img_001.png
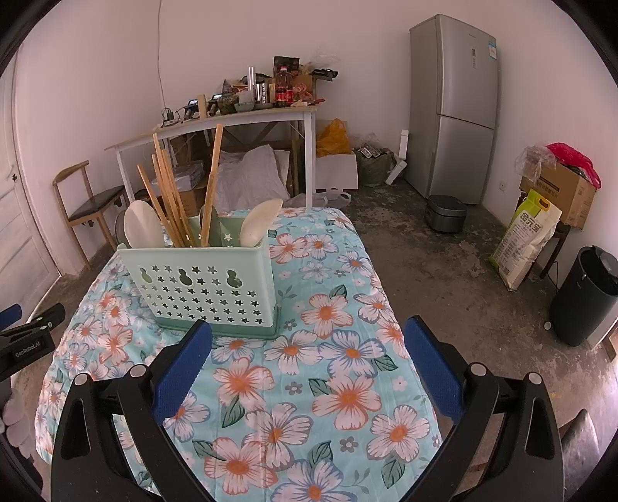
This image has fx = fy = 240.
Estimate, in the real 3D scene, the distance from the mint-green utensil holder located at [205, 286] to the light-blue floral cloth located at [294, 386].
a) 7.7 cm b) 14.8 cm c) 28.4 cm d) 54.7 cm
b

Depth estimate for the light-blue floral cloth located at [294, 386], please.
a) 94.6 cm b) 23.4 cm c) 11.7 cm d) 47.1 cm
b

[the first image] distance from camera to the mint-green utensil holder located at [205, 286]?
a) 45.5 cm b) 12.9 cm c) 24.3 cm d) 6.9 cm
c

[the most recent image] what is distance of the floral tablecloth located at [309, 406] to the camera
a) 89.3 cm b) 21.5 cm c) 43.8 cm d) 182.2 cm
b

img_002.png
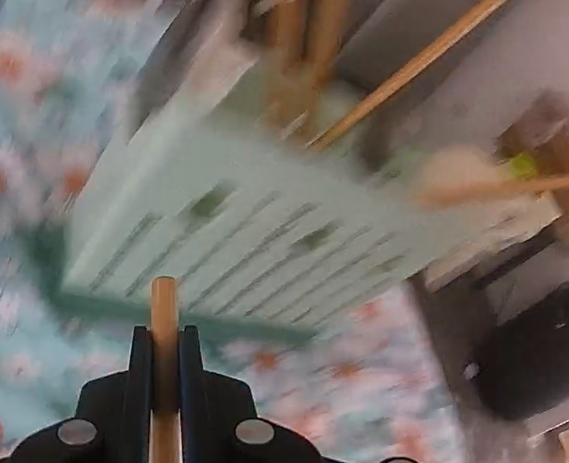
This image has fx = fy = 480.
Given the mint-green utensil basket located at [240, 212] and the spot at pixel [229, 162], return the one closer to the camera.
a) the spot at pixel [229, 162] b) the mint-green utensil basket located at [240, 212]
a

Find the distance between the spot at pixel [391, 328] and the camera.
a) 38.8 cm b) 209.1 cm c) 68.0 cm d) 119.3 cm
a

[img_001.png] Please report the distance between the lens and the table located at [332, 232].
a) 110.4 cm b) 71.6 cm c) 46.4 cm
c

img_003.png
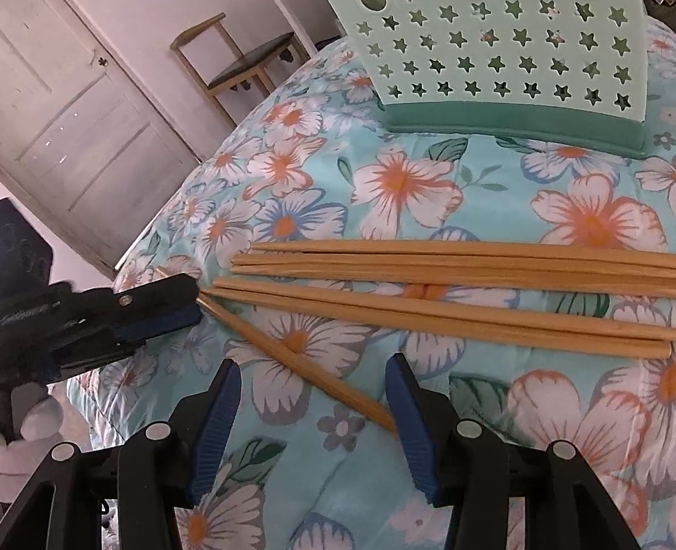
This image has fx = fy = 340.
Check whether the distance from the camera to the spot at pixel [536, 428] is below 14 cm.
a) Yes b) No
a

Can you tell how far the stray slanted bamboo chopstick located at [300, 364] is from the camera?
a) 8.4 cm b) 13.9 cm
b

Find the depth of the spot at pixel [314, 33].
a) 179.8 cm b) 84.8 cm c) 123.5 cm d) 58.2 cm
a

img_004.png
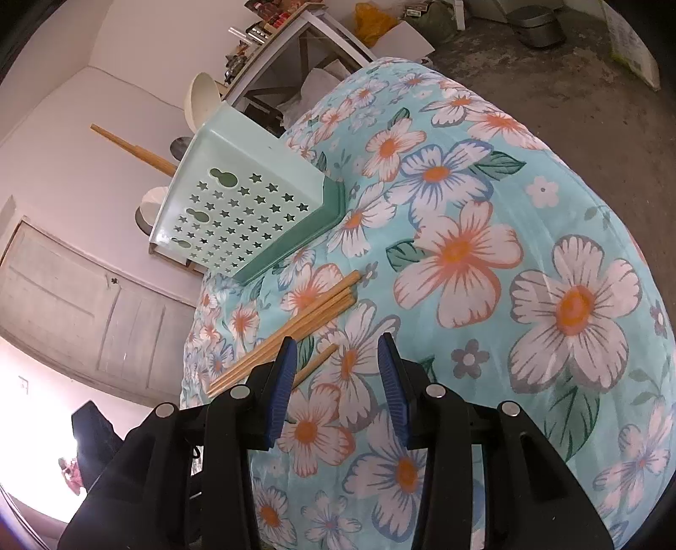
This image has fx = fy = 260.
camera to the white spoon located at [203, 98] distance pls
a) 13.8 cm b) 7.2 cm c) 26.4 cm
a

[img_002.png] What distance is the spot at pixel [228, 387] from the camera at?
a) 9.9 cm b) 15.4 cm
a

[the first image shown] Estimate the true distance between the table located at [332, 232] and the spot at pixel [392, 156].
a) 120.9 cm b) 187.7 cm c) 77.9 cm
b

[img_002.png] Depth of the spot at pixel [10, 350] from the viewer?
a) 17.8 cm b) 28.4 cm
a

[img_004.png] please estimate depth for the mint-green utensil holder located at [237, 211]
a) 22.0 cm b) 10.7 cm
a

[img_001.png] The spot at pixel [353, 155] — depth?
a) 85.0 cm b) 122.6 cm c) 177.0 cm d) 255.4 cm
c

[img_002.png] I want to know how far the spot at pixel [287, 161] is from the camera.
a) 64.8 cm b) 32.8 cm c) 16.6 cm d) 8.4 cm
c

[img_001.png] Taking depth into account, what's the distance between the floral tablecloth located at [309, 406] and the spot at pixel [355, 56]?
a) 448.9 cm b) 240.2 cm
b

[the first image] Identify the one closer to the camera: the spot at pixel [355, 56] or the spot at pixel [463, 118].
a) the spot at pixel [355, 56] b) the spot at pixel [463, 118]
b

